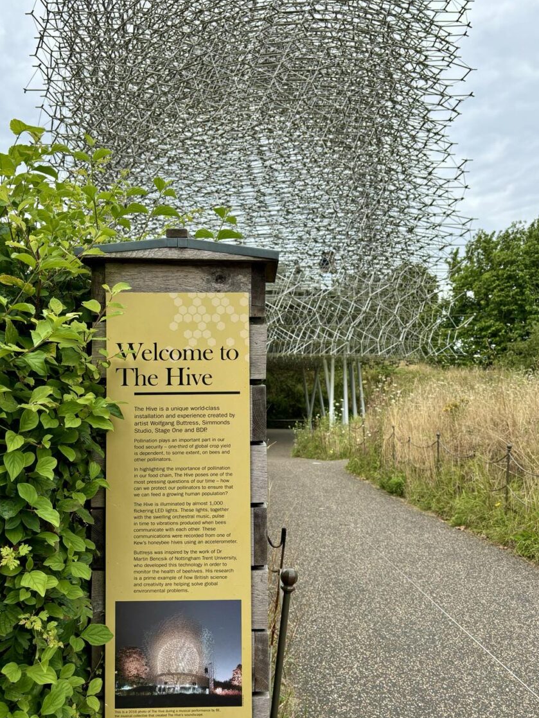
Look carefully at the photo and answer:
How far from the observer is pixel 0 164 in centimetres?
168

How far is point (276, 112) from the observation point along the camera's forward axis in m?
21.7

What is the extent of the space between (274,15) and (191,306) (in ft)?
69.6

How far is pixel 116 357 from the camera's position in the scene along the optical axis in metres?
1.87

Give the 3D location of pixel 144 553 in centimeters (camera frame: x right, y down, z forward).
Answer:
(-39, 60, 188)

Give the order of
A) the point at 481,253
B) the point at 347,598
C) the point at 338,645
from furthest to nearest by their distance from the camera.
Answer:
the point at 481,253 → the point at 347,598 → the point at 338,645

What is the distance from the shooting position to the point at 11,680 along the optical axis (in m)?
1.45

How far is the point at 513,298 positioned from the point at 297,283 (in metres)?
14.6

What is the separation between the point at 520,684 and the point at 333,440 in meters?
13.0

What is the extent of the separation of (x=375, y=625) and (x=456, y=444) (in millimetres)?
4964

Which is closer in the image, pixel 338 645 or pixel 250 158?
pixel 338 645

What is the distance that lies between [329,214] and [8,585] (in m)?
22.0

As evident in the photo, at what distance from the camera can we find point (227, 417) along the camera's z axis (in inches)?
76.0

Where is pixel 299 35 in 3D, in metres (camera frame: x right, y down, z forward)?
(1.01, -10.88, 20.70)

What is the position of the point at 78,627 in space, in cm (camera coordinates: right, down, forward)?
(-55, 77, 174)

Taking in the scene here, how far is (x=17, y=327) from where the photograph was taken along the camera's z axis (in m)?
1.69

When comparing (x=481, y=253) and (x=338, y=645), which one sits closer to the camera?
(x=338, y=645)

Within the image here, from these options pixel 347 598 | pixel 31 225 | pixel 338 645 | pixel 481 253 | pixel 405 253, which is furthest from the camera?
pixel 481 253

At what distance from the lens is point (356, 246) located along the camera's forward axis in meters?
22.8

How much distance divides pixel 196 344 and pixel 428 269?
23949 mm

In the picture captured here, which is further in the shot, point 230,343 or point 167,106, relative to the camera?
point 167,106

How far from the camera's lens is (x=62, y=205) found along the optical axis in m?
2.16

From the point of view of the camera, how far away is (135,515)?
6.19ft
